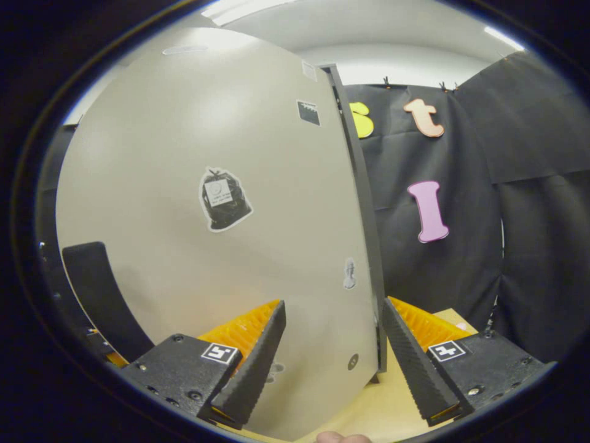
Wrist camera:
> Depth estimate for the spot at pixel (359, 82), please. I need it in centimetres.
The spot at pixel (359, 82) sits about 82 centimetres away.
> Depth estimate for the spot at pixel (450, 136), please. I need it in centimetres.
The spot at pixel (450, 136) sits about 68 centimetres away.
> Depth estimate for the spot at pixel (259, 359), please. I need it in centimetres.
The spot at pixel (259, 359) sits about 8 centimetres away.
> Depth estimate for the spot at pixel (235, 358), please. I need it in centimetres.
The spot at pixel (235, 358) sits about 7 centimetres away.
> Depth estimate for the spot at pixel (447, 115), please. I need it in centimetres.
The spot at pixel (447, 115) sits about 68 centimetres away.
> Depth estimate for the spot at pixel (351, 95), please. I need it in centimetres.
The spot at pixel (351, 95) sits about 83 centimetres away.
